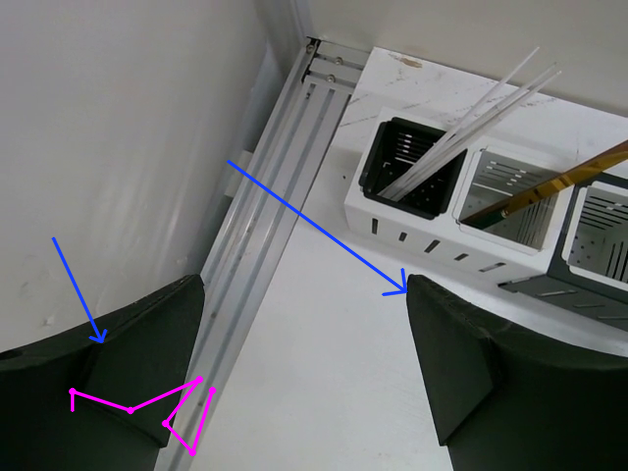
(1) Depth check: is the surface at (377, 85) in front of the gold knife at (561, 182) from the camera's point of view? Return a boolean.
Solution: False
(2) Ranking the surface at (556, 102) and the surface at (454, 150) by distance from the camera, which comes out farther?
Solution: The surface at (556, 102)
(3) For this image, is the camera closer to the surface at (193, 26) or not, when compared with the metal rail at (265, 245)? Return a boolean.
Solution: True
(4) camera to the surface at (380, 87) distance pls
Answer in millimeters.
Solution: 520 millimeters
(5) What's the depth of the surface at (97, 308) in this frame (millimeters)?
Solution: 399 millimeters
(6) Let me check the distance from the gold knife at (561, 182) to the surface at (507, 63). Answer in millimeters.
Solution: 221 millimeters
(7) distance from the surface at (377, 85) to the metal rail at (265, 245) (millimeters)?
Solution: 267 millimeters
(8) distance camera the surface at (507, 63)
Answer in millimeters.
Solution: 470 millimeters
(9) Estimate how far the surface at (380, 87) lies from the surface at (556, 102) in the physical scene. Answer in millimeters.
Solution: 225 millimeters
